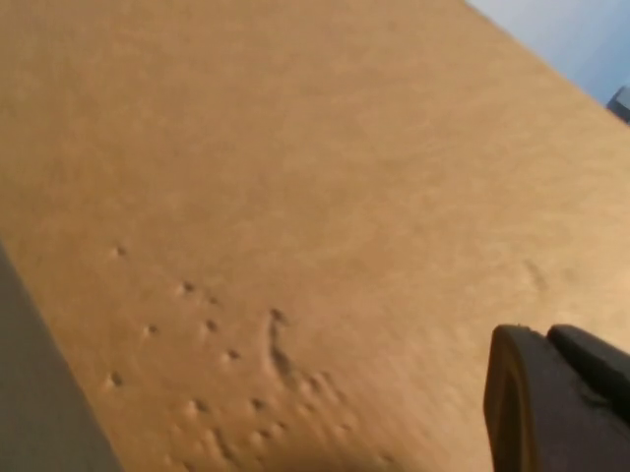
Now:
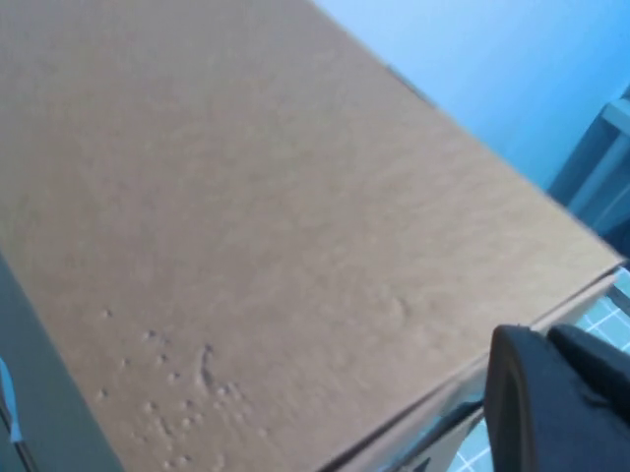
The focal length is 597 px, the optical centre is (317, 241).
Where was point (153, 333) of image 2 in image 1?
[190, 287]
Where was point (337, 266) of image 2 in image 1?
[436, 214]
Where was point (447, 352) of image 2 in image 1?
hidden
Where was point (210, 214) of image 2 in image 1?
[257, 128]
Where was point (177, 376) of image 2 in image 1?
[234, 357]
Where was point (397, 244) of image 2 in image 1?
[506, 191]
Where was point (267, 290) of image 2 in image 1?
[348, 238]
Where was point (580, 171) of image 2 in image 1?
hidden
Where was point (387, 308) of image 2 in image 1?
[513, 274]
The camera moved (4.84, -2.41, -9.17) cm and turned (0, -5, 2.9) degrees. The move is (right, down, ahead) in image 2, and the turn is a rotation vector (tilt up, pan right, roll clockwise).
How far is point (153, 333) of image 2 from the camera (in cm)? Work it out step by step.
Match in image 1: (190, 287)
Lens distortion: small
With the camera's turn undone = (190, 287) rotated by (0, 5, -2.9) degrees = (246, 291)
Shift in x = 246 - 153 = 93 px
Pixels from centre = 246 - 317 = -71 px
Depth = (focal length · move right - pixels from centre · move ahead) / shift = (597 · 4.84 - (-71) · (-9.17)) / 93 = (2889.48 - 651.07) / 93 = 2238.41 / 93 = 24.1 cm
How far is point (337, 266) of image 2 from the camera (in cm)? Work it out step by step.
Match in image 1: (436, 214)
Lens distortion: small
With the camera's turn undone = (436, 214) rotated by (0, 5, -2.9) degrees = (490, 206)
Shift in x = 490 - 337 = 153 px
Pixels from centre = 490 - 317 = 173 px
Depth = (focal length · move right - pixels from centre · move ahead) / shift = (597 · 4.84 - 173 · (-9.17)) / 153 = (2889.48 - (-1586.41)) / 153 = 4475.89 / 153 = 29.3 cm
